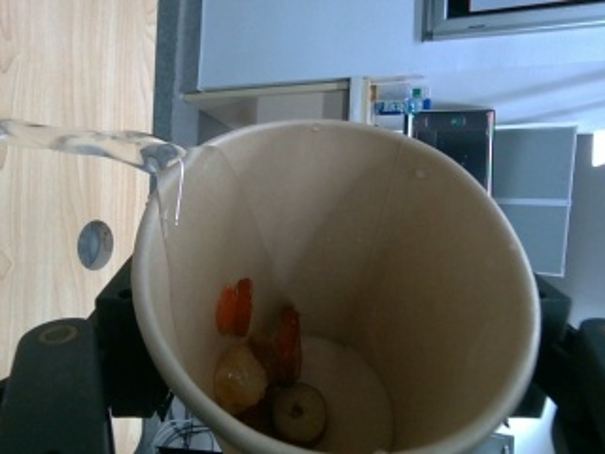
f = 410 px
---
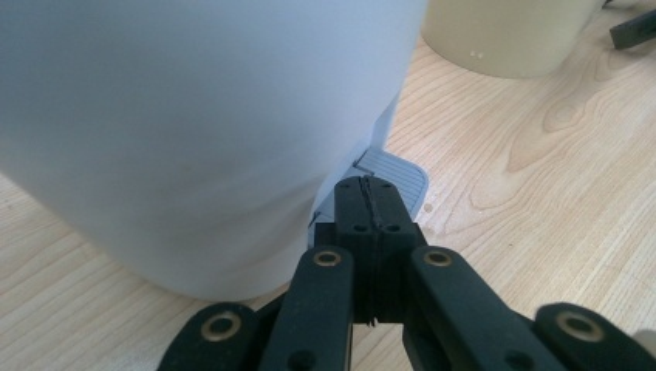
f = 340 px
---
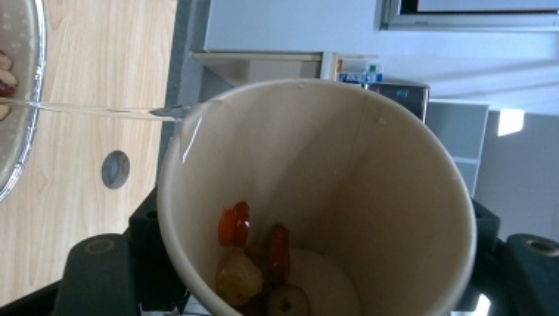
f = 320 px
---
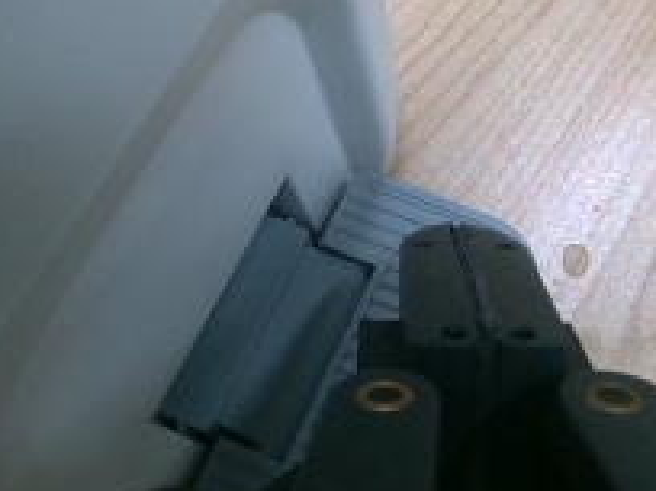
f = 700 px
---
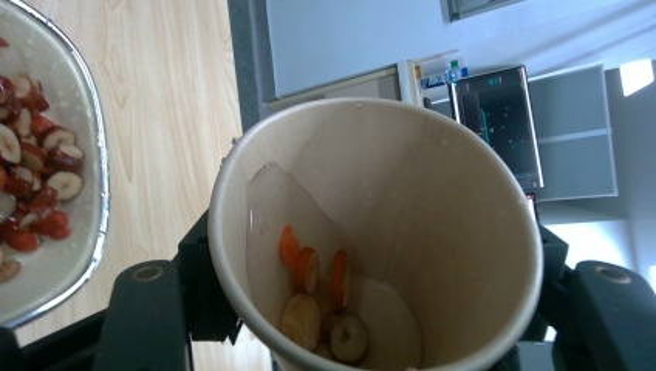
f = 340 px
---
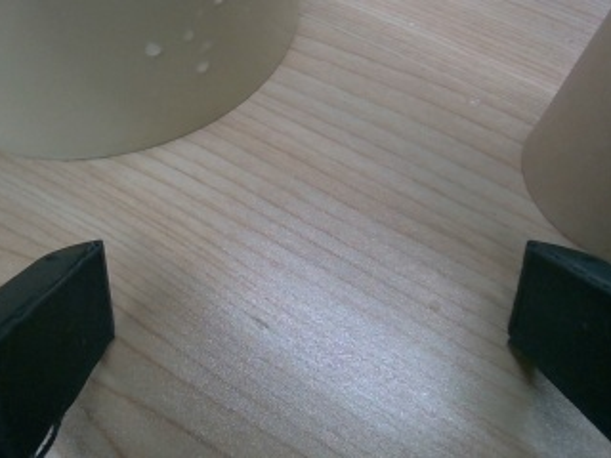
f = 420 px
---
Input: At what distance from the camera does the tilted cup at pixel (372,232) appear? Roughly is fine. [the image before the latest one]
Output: 13 cm
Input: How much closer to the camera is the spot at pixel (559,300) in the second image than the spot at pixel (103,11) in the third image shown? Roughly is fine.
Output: 18 cm
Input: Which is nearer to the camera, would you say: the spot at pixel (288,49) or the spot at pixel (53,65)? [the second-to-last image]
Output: The spot at pixel (53,65)
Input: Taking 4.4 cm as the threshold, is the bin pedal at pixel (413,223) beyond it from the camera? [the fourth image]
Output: Yes
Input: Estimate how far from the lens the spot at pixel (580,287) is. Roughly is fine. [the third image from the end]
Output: 12 cm
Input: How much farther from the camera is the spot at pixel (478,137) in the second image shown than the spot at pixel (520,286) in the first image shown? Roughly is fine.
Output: 16 cm
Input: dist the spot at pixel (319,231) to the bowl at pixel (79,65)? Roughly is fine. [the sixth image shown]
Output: 7 cm
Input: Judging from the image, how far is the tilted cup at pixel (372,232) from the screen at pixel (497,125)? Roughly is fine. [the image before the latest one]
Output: 176 cm
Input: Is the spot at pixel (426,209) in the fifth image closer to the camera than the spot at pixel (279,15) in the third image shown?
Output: Yes
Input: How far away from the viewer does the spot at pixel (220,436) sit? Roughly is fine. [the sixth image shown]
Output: 9 cm
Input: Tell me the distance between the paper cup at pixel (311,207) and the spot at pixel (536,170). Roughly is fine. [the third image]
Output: 244 cm
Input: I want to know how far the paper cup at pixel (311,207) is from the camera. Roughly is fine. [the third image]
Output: 13 cm
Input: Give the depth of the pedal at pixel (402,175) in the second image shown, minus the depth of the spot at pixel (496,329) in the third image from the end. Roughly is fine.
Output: 9 cm
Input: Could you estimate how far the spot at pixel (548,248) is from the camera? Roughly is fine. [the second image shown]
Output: 19 cm
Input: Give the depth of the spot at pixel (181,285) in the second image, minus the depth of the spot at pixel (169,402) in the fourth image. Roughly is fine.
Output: 6 cm
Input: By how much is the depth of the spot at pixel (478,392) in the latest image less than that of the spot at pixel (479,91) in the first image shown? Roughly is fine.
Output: 143 cm
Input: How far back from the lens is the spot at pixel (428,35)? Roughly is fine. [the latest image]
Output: 15 cm
